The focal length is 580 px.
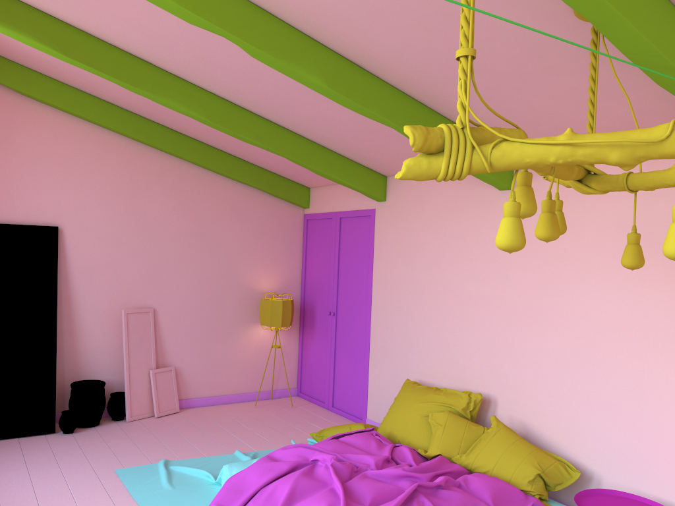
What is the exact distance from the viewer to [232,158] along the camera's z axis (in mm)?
7507

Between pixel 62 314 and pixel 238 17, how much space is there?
4.36m

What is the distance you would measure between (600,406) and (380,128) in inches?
116

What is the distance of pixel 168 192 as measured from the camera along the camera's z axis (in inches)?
284

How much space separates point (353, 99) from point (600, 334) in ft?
8.38

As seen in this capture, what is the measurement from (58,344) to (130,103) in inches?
111

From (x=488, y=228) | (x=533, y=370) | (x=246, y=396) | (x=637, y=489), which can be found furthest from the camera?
(x=246, y=396)

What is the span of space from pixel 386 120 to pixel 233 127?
188 centimetres

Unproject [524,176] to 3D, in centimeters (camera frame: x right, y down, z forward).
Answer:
(70, -31, 219)

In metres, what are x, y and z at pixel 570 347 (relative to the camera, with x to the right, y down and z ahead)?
(1.85, 0.70, 4.64)

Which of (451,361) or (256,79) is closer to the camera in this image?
(256,79)

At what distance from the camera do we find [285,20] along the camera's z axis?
12.8 ft

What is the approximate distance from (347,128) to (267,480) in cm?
318

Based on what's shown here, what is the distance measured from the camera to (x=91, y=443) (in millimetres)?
5938

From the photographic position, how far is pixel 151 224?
7104 mm

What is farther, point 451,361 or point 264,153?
point 264,153

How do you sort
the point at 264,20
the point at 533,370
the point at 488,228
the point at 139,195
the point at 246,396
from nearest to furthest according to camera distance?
the point at 264,20, the point at 533,370, the point at 488,228, the point at 139,195, the point at 246,396

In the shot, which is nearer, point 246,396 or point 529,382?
point 529,382

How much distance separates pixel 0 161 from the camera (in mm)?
6218

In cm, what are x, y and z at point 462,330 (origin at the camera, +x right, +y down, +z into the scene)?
(120, 68, 563)

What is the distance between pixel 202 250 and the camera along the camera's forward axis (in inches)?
294

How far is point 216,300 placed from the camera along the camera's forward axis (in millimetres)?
7583

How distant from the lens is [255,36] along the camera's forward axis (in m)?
3.78
